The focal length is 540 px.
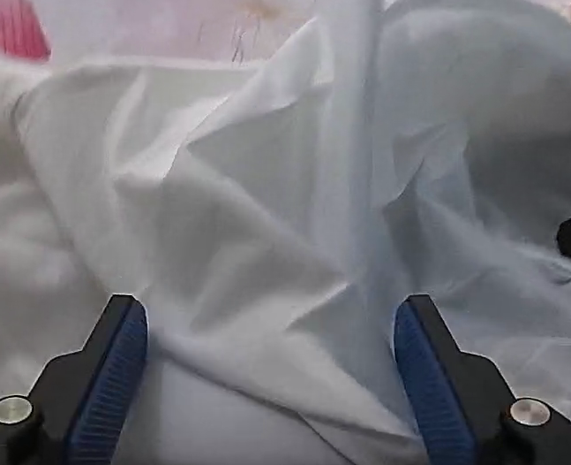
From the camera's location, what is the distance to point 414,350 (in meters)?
0.107

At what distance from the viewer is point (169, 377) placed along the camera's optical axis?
114 millimetres

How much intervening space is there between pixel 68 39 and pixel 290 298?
0.459ft

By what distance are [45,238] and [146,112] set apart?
0.049 m

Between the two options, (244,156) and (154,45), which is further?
(154,45)

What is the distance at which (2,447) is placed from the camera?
6.8 cm

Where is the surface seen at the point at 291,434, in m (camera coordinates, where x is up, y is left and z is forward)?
(-0.043, -0.001, 0.111)

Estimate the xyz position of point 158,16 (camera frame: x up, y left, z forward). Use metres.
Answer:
(0.091, 0.054, 0.215)

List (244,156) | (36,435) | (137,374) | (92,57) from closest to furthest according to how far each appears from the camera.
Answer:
(36,435), (137,374), (244,156), (92,57)

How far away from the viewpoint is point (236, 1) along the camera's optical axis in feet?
0.795

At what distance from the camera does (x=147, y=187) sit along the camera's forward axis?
0.130 meters

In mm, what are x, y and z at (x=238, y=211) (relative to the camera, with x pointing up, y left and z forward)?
(5, 11, 123)

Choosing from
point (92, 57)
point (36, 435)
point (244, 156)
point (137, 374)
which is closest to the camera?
point (36, 435)

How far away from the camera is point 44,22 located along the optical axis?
0.186m

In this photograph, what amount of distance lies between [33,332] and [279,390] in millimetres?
74

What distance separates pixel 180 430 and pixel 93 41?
0.153m

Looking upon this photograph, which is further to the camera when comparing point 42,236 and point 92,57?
point 92,57

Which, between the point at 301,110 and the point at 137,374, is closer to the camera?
the point at 137,374

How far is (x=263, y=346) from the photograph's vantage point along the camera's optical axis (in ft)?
0.378

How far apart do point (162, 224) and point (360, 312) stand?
1.97 inches

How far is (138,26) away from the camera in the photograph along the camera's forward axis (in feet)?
0.683

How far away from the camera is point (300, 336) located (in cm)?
11.5
